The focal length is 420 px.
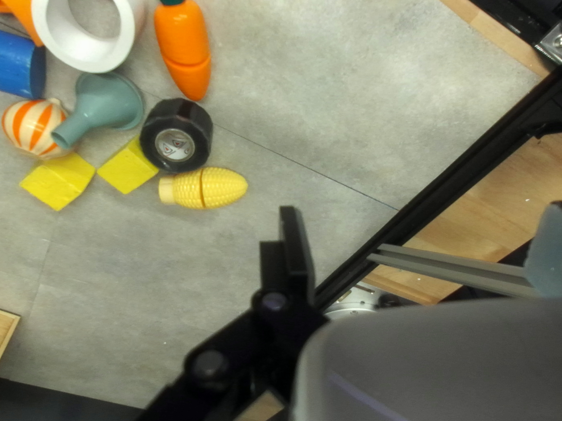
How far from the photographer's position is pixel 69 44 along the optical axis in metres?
0.276

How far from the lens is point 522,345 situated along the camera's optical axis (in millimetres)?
75

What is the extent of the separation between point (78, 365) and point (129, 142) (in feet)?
1.536

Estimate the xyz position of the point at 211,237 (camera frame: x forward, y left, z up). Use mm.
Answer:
(449, 75, -29)

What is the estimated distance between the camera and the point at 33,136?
305 mm

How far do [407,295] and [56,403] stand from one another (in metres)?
0.607

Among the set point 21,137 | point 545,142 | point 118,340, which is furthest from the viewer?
point 118,340

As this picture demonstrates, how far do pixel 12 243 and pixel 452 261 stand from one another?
447 mm

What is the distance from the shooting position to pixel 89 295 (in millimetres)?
520

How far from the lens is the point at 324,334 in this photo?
0.079 metres

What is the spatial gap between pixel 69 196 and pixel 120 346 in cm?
32.2

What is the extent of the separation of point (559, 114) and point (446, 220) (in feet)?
0.468

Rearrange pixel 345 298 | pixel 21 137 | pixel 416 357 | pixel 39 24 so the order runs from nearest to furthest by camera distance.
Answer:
pixel 416 357 < pixel 39 24 < pixel 21 137 < pixel 345 298

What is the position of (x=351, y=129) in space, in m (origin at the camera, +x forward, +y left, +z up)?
(0.358, -0.059, 0.069)

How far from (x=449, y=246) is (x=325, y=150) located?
184 mm

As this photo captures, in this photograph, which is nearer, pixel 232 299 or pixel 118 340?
pixel 232 299

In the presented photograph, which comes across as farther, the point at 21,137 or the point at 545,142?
the point at 545,142

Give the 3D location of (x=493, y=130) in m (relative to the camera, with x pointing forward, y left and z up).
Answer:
(0.354, -0.174, 0.066)

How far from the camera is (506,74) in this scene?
0.325m

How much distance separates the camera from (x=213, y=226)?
43.7 cm

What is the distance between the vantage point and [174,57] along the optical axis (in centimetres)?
28.2

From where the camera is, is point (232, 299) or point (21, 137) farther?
point (232, 299)

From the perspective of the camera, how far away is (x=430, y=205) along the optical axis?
1.295 ft
